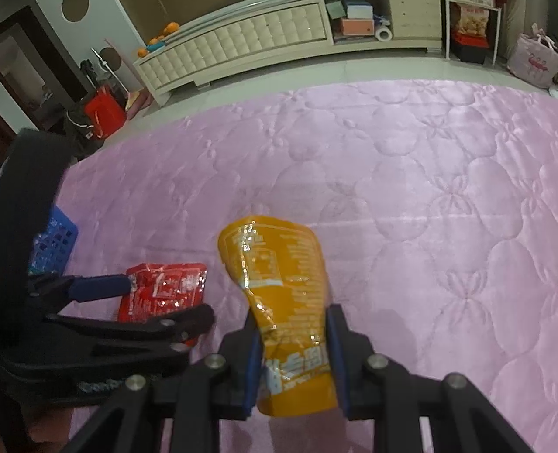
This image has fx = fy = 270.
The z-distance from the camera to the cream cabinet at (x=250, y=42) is 111.6 cm.
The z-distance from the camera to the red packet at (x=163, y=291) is 18.0 cm.
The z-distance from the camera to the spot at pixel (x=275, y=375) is 9.0 cm.
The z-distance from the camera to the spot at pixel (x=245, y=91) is 118.1 cm.
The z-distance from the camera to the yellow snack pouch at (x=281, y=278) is 11.3 cm.
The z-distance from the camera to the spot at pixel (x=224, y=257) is 12.4 cm.
